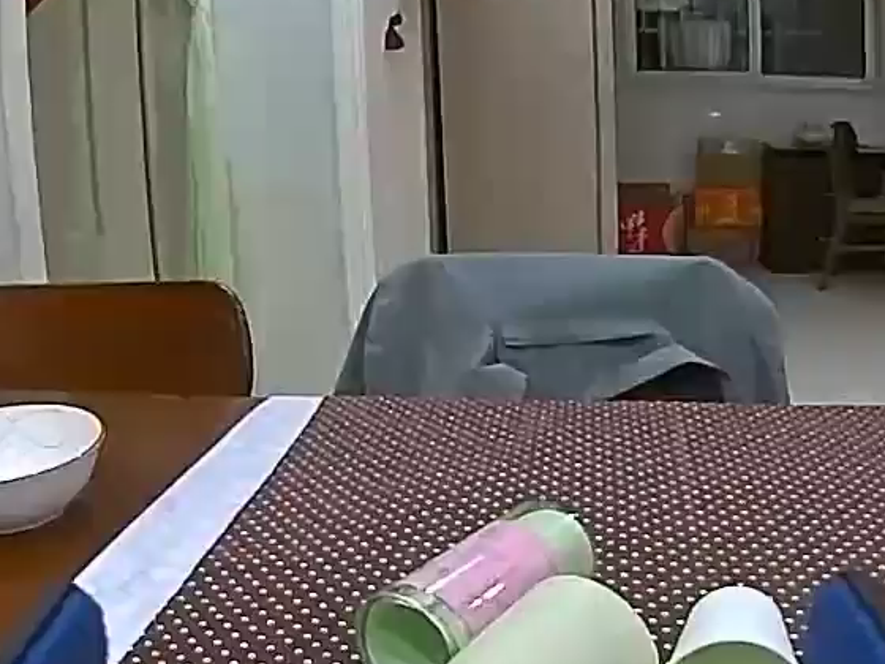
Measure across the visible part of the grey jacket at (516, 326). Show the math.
True size ≈ 49.4 cm
Edges: (357, 324), (779, 330)
Size in pixels = √((779 − 357)² + (330 − 324)²) = 422 px
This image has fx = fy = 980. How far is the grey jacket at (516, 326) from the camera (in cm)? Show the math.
Depth = focal length × true size / size in pixels = 980 × 49.4 / 422 = 114.7 cm
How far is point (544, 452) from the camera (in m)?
0.779
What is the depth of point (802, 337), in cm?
354.6
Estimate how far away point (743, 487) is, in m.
0.701
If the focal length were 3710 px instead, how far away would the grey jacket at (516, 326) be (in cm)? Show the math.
Depth = focal length × true size / size in pixels = 3710 × 49.4 / 422 = 434.3 cm
